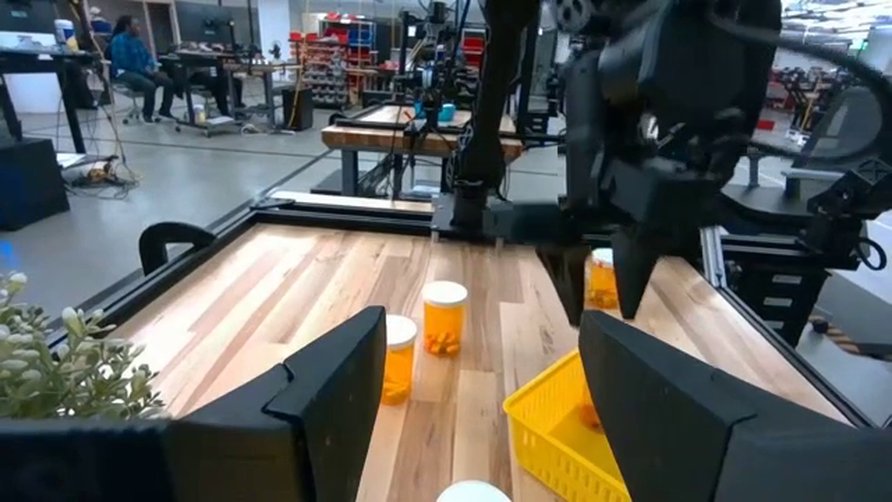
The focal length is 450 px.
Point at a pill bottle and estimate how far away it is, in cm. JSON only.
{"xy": [443, 293], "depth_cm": 45.0}
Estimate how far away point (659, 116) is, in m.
0.27
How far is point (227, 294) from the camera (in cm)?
55.0
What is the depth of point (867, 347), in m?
1.86
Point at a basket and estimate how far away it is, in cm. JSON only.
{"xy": [562, 451], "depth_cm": 29.4}
